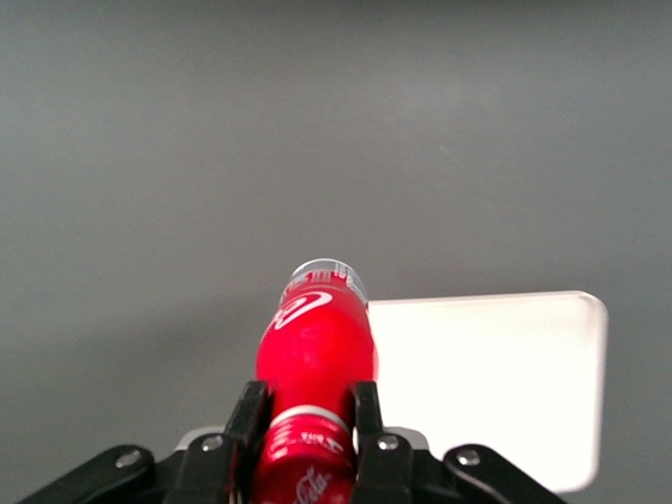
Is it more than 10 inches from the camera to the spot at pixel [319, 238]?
Yes
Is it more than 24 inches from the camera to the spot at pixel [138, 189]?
No
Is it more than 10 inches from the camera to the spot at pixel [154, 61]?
Yes
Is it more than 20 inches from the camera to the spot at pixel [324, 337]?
No
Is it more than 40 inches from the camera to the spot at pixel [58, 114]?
No
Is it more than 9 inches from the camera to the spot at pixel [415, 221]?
Yes
